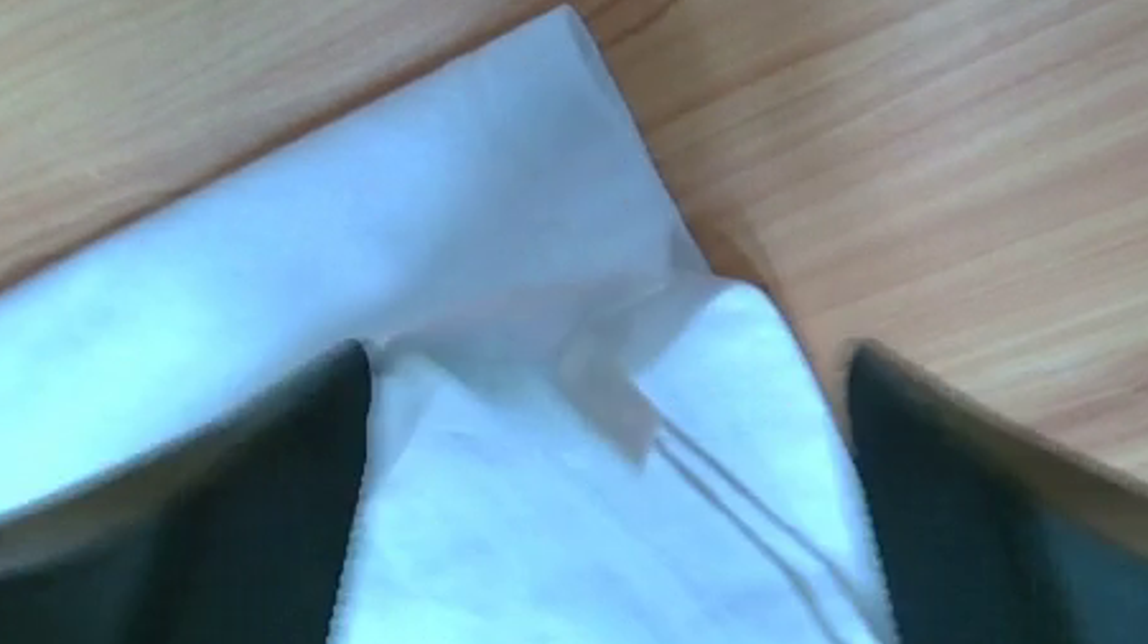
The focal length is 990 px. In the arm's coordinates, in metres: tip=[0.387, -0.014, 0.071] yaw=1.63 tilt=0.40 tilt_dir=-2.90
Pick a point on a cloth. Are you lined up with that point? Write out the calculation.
Cloth: pixel (614, 619)
Where the gripper would land: (632, 220)
Gap right in the picture ≈ -0.004 m
Gap up in the picture ≈ -0.115 m
Picture right, in the arm's axes = (cos(yaw), sin(yaw)) = (cos(1.63), sin(1.63)) = (-0.059, 0.998)
Picture up, in the arm's axes = (-sin(yaw), cos(yaw)) = (-0.998, -0.059)
Move = gap right · picture right + gap up · picture up = -0.004 · (-0.059, 0.998) + (-0.115) · (-0.998, -0.059) = (0.115, 0.003) m
Goal = tip + move = (0.387, -0.014) + (0.115, 0.003) = (0.502, -0.011) m
Distance to move = √(0.115² + 0.003²) = 0.115 m
Lined up (within 0.02 m)? 0.115 ≥ 0.02, so no
